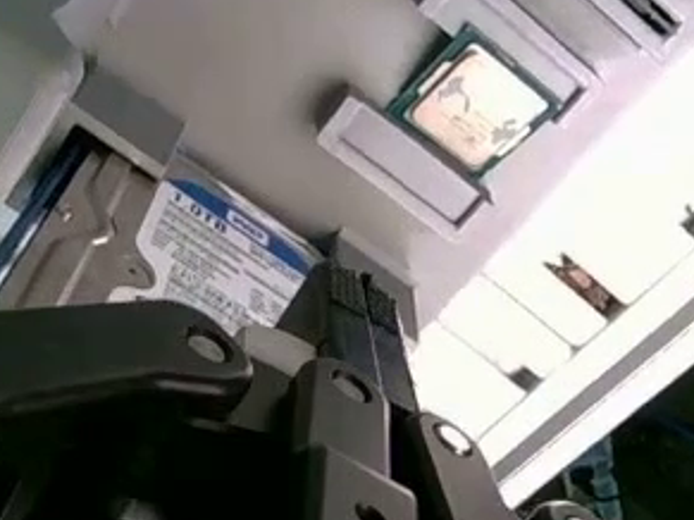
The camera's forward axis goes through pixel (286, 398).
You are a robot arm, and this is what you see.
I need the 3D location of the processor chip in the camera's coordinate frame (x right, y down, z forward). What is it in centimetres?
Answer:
5.5, -8.7, 28.0
